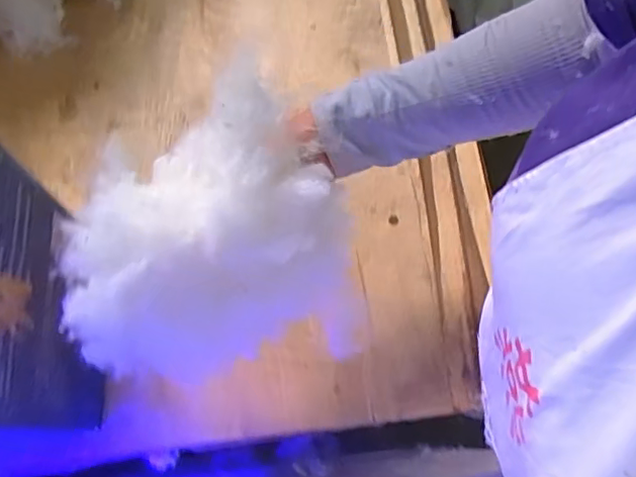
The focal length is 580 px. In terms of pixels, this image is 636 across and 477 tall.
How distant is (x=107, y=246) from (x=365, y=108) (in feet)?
0.587

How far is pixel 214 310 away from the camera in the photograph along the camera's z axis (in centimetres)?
34.9

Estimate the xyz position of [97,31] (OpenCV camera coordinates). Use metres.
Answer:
(-0.239, -0.225, 0.634)

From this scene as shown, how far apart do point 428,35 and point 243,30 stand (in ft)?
0.664

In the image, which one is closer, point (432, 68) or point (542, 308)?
point (542, 308)

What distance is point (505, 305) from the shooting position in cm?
26.0

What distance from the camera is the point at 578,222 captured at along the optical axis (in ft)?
0.697

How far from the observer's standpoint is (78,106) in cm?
60.4

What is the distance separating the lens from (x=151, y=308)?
33.7 cm

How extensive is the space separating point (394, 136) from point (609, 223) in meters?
0.200

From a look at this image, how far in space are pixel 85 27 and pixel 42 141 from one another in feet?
0.476

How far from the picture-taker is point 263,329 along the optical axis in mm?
372

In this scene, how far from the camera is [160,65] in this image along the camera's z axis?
629 millimetres

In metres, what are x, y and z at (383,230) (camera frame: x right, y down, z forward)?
(0.064, -0.007, 0.557)

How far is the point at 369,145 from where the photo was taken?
38.6 cm

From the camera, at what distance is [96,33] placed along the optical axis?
63.4 cm

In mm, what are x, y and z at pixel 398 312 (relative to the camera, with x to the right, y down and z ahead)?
(74, 68, 525)

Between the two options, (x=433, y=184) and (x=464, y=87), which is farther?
(x=433, y=184)

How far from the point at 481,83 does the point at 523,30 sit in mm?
40

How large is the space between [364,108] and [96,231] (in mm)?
180

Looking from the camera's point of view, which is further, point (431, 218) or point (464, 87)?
point (431, 218)

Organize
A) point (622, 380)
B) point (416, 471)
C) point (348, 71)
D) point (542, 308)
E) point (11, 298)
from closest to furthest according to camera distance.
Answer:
point (622, 380)
point (542, 308)
point (11, 298)
point (416, 471)
point (348, 71)

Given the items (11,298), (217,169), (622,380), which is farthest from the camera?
(11,298)
